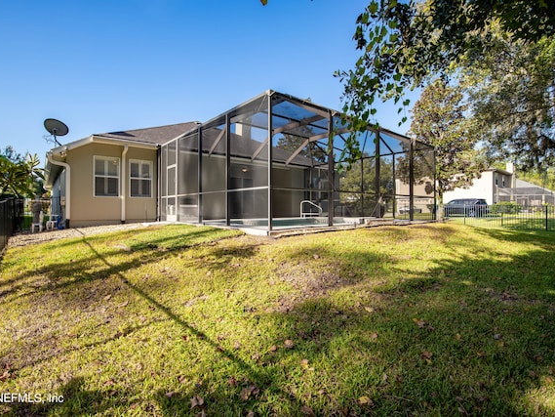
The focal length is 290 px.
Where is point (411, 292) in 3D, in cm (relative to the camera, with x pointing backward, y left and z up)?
(-371, -170, -107)

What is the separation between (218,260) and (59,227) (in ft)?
29.8

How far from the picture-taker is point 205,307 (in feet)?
11.0

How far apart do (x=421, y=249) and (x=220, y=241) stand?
4.05 metres

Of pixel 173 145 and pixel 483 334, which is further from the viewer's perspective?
pixel 173 145

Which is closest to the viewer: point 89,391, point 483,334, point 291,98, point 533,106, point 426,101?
point 89,391

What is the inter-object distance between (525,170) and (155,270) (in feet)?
48.1

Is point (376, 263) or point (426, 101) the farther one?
point (426, 101)

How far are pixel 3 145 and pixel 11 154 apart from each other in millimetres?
5800

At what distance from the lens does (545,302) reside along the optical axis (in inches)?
140

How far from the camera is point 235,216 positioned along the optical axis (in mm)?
9372

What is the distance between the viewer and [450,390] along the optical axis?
2.04 m

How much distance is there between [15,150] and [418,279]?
72287 mm

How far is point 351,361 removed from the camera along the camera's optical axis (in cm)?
234

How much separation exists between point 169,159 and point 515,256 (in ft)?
33.9

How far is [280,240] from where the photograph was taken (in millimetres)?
6122

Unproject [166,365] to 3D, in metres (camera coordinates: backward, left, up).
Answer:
(-2.29, 0.91, -1.28)

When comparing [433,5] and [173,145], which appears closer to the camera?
[433,5]

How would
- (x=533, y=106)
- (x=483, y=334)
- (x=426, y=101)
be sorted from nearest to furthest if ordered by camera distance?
(x=483, y=334) → (x=533, y=106) → (x=426, y=101)

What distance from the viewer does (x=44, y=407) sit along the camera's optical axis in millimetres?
1855

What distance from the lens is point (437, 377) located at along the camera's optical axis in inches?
84.8

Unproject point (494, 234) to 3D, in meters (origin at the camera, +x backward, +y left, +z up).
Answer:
(-7.94, -5.85, -0.71)

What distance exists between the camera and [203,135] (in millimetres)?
9716
